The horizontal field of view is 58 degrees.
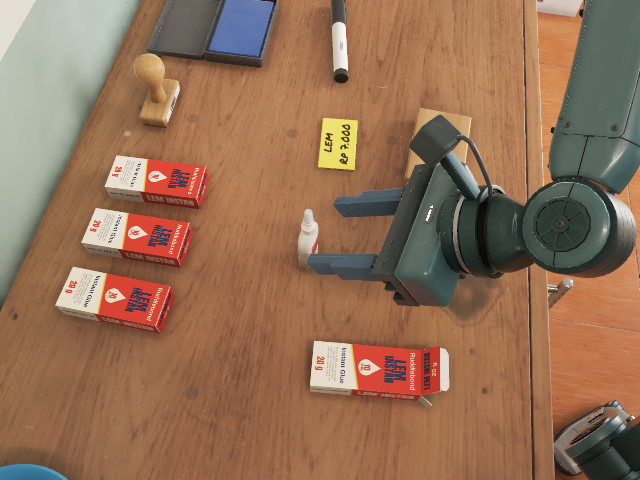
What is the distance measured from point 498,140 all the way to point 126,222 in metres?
0.416

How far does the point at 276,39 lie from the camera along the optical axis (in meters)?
0.731

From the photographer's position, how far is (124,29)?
0.732 m

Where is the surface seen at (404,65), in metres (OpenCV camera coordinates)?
(0.104, -0.215, 0.713)

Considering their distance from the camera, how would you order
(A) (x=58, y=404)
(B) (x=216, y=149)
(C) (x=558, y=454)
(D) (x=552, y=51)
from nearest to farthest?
1. (A) (x=58, y=404)
2. (B) (x=216, y=149)
3. (C) (x=558, y=454)
4. (D) (x=552, y=51)

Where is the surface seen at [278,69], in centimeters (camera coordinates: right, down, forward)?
(-5.1, -20.8, 70.6)

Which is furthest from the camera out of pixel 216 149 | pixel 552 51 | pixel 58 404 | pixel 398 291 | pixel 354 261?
pixel 552 51

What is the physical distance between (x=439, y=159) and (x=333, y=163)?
25.3 centimetres

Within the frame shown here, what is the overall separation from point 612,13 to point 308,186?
1.102 feet

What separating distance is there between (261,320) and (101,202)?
8.60 inches

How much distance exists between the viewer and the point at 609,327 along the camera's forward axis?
1.457 meters

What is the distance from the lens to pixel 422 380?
0.501 meters

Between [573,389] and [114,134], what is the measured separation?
3.952 feet

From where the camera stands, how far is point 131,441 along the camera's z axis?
49.5 cm

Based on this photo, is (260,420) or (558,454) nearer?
(260,420)

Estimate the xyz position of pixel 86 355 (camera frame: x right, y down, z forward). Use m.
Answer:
(-0.214, 0.106, 0.531)

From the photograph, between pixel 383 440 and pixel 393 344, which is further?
pixel 393 344

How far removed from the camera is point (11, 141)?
0.534 meters

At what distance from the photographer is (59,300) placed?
533 millimetres

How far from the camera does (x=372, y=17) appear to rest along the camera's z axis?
0.754 metres

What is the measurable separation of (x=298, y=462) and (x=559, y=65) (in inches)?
70.30

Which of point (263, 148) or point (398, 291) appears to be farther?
point (263, 148)

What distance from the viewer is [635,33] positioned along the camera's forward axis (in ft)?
1.173
